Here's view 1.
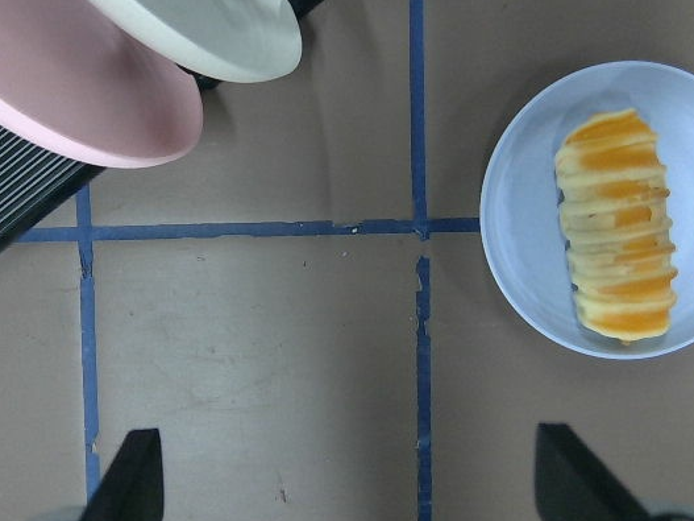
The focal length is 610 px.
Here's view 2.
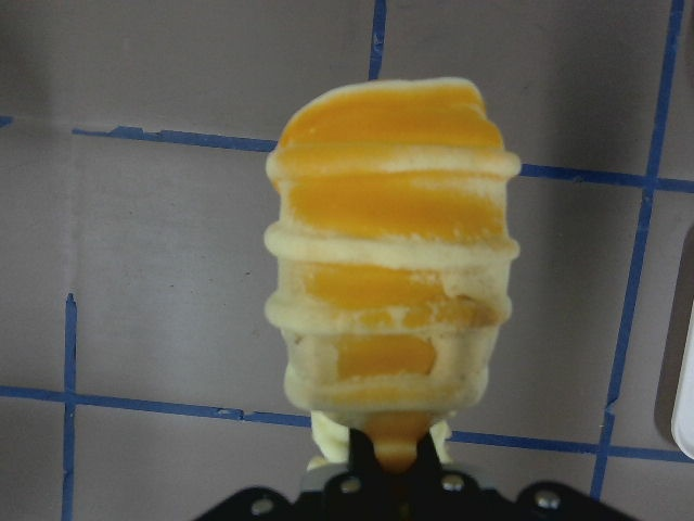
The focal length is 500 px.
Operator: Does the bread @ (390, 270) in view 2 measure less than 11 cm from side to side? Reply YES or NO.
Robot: YES
